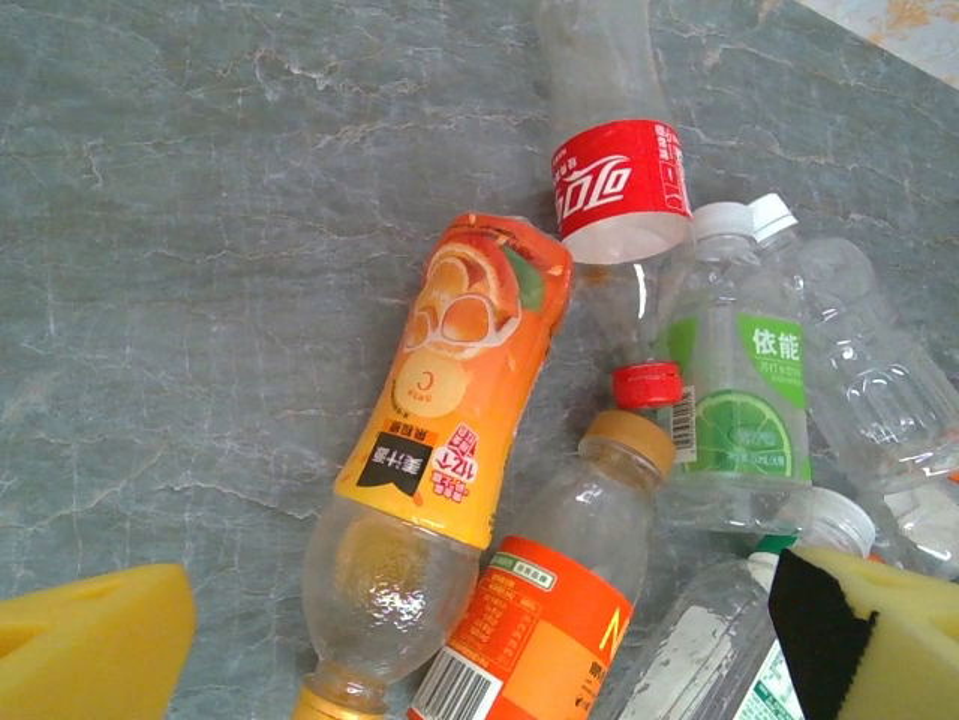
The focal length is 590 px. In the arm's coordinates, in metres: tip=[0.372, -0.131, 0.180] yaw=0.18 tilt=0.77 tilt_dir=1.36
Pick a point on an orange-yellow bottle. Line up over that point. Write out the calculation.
Orange-yellow bottle: at (457, 390)
Going straight down, the gripper lands at: (371, 544)
Gap right in the image ~ 0.029 m
Gap up in the image ~ 0.052 m
Image right, in the arm's axes = (cos(yaw), sin(yaw)) = (cos(0.18), sin(0.18)) = (0.984, 0.179)
Image up, in the arm's axes = (-sin(yaw), cos(yaw)) = (-0.179, 0.984)
Move = gap right * image right + gap up * image up = 0.029 * (0.984, 0.179) + 0.052 * (-0.179, 0.984) = (0.019, 0.056) m
Target = tip + move = (0.372, -0.131) + (0.019, 0.056) = (0.391, -0.075) m
Distance to move = sqrt(0.019**2 + 0.056**2) = 0.059 m
Lined up to begin with (within 0.02 m)? 0.059 >= 0.02, so no
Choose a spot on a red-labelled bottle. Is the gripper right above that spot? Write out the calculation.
Red-labelled bottle: at (618, 186)
Going straight down, the gripper lands at: (371, 544)
Gap right in the image ~ 0.103 m
Gap up in the image ~ 0.146 m
Image right, in the arm's axes = (cos(yaw), sin(yaw)) = (cos(0.18), sin(0.18)) = (0.984, 0.179)
Image up, in the arm's axes = (-sin(yaw), cos(yaw)) = (-0.179, 0.984)
Move = gap right * image right + gap up * image up = 0.103 * (0.984, 0.179) + 0.146 * (-0.179, 0.984) = (0.075, 0.162) m
Target = tip + move = (0.372, -0.131) + (0.075, 0.162) = (0.447, 0.031) m
Distance to move = sqrt(0.075**2 + 0.162**2) = 0.179 m
Lined up (within 0.02 m)? 0.179 >= 0.02, so no
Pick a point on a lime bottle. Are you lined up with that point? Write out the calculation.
Lime bottle: at (742, 407)
Going straight down, the gripper lands at: (371, 544)
Gap right in the image ~ 0.158 m
Gap up in the image ~ 0.052 m
Image right, in the arm's axes = (cos(yaw), sin(yaw)) = (cos(0.18), sin(0.18)) = (0.984, 0.179)
Image up, in the arm's axes = (-sin(yaw), cos(yaw)) = (-0.179, 0.984)
Move = gap right * image right + gap up * image up = 0.158 * (0.984, 0.179) + 0.052 * (-0.179, 0.984) = (0.146, 0.079) m
Target = tip + move = (0.372, -0.131) + (0.146, 0.079) = (0.518, -0.052) m
Distance to move = sqrt(0.146**2 + 0.079**2) = 0.166 m
Lined up (within 0.02 m)? 0.166 >= 0.02, so no
